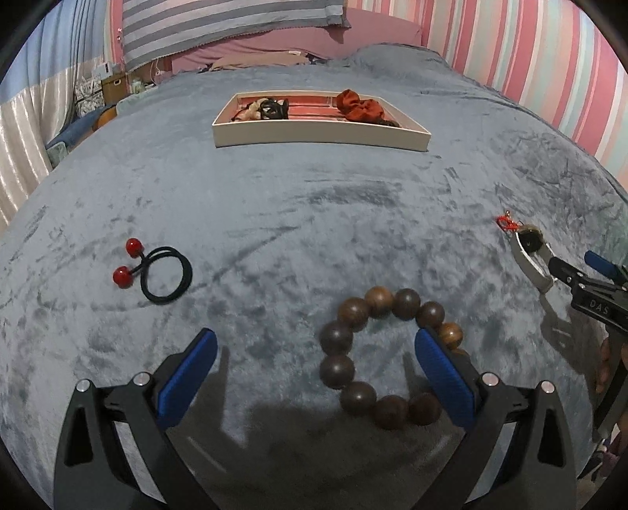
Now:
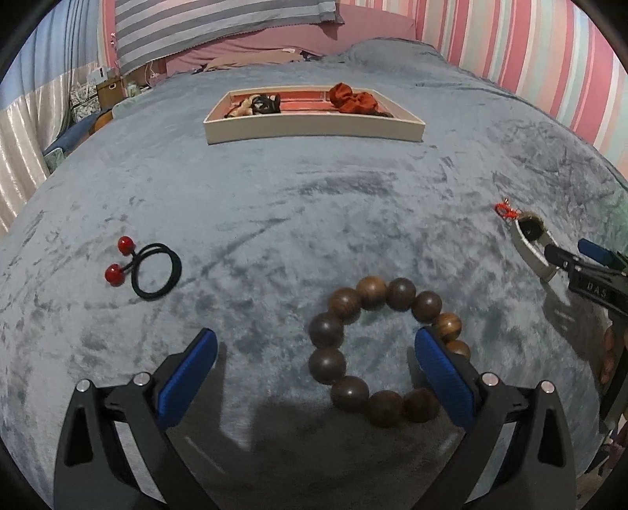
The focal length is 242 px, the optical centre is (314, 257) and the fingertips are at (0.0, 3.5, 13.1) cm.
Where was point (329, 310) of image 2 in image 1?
[338, 319]
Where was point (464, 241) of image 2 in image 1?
[466, 252]
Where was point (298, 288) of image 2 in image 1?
[308, 296]
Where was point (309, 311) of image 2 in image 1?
[319, 319]
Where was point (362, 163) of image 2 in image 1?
[369, 172]
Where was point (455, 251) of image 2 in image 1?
[458, 262]
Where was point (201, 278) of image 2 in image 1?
[212, 284]
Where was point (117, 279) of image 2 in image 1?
[125, 281]
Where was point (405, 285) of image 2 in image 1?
[411, 295]
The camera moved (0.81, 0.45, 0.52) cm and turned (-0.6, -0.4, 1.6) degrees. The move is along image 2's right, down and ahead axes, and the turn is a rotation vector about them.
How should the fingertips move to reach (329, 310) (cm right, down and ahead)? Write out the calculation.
Match in image 1: (338, 319)
Lens distortion: too large to triangulate
Depth by eye: about 13.5 cm
Right of the camera = (x - centre x) * depth / focal length = (329 - 314) * 13.5 / 242 = 0.8 cm
Down from the camera = (y - centre y) * depth / focal length = (310 - 257) * 13.5 / 242 = 3.0 cm
Offset = (right, down, depth) - fingertips = (0.8, 3.0, 13.5) - (0.0, 3.5, 13.1) = (0.8, -0.5, 0.4) cm
Between the fingers? maybe
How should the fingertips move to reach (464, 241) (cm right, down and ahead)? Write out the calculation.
Match in image 1: (466, 252)
Lens distortion: too large to triangulate
Depth by eye: about 19.1 cm
Right of the camera: about 13.7 cm
Down from the camera: about -1.5 cm
Offset = (right, down, depth) - fingertips = (13.7, -1.5, 19.1) - (0.0, 3.5, 13.1) = (13.7, -5.0, 6.0) cm
Between the fingers? no
